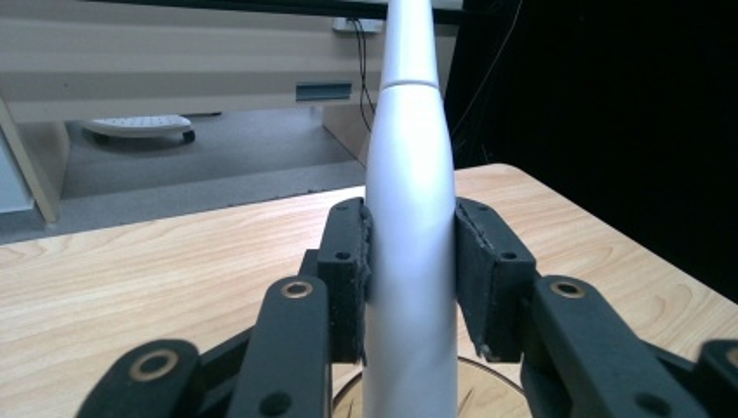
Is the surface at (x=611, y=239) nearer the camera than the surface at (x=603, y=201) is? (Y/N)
Y
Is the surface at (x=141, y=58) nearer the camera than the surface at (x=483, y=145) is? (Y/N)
Y
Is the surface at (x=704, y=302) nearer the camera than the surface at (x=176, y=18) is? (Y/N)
Y
